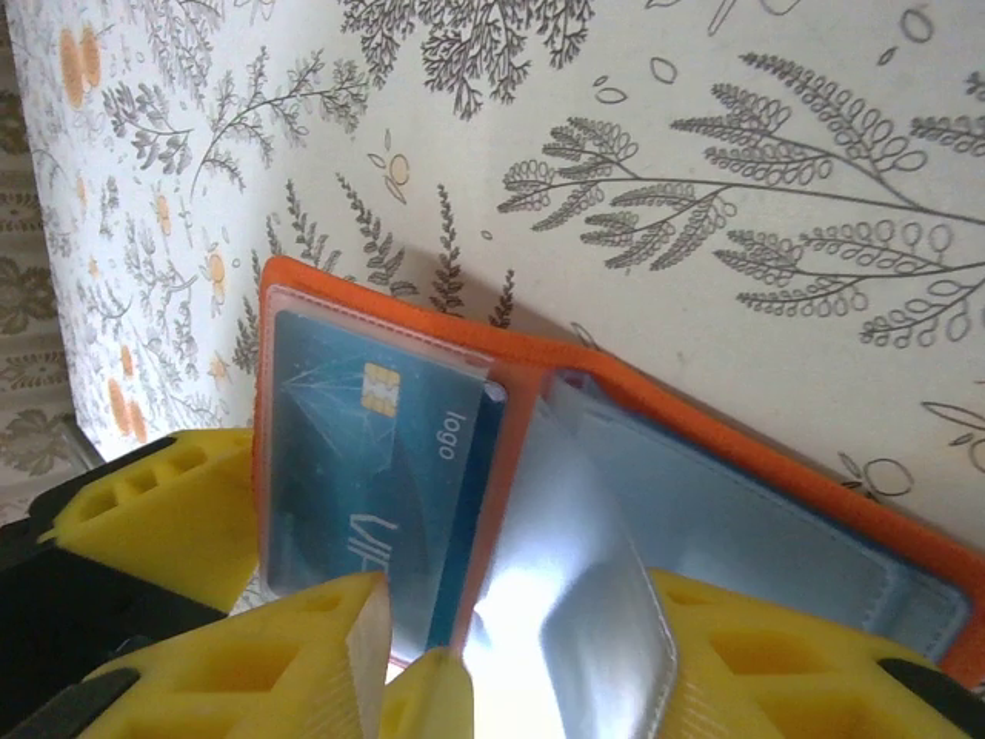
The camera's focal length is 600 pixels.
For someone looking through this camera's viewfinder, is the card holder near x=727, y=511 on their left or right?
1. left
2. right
2
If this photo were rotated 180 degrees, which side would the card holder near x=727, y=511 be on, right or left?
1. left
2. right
1
